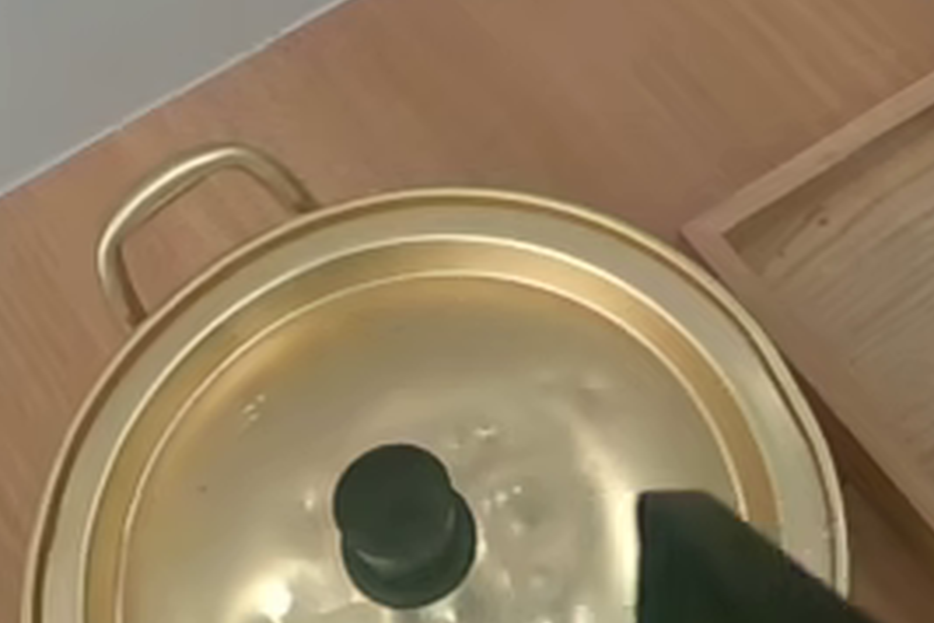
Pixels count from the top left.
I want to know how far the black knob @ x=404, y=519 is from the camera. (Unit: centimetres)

25.6 cm.

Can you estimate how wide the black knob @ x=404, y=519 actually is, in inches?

1.0 in.

